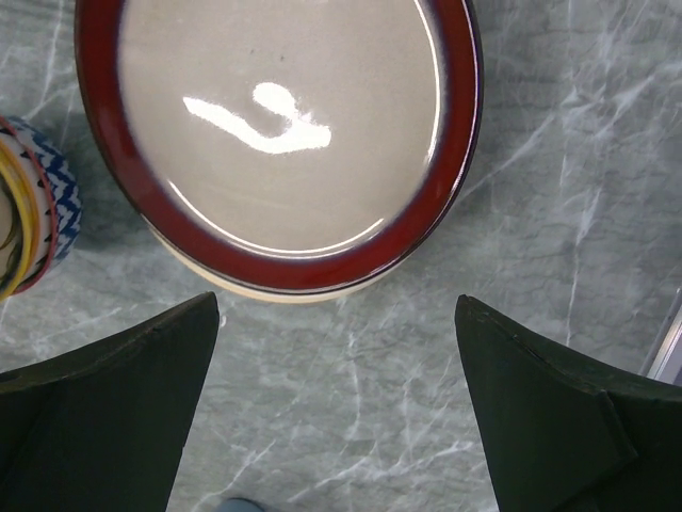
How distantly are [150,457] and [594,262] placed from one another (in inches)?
9.07

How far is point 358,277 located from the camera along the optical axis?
0.738 feet

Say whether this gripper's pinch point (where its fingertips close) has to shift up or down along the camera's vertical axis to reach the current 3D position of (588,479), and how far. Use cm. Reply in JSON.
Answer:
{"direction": "down", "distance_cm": 1.8}

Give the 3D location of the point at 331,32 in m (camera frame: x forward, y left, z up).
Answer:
(0.181, 0.007, 0.096)

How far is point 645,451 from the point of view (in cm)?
5.5

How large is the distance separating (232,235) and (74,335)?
0.18 meters

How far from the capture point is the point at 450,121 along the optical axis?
0.19m

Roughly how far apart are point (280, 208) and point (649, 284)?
0.21m

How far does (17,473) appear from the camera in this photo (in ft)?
0.21

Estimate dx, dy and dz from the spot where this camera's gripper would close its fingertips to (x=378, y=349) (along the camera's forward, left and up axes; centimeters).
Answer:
(12.4, -2.5, -4.4)

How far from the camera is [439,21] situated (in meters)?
0.17

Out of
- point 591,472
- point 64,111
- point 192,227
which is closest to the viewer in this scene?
point 591,472

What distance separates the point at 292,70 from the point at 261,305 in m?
0.15

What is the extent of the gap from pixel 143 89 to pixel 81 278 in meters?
0.16

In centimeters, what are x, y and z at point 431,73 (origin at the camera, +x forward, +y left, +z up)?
(18.1, -3.6, 7.8)

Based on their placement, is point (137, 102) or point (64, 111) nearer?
point (137, 102)

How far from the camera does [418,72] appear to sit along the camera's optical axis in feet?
0.59

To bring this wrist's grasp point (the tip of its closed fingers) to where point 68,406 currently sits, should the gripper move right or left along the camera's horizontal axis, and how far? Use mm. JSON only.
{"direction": "left", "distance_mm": 44}

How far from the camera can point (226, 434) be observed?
12.64 inches

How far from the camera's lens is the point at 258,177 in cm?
22.6

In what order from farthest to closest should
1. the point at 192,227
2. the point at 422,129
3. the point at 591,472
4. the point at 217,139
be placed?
the point at 192,227
the point at 217,139
the point at 422,129
the point at 591,472

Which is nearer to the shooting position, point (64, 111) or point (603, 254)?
point (603, 254)

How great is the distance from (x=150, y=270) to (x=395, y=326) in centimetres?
17.5

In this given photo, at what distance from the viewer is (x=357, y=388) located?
28.5 cm

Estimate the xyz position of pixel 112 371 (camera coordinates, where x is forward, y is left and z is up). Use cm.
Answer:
(8.5, 4.8, -2.4)

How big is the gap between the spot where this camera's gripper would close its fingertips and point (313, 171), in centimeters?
8.9

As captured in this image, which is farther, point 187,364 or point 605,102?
point 605,102
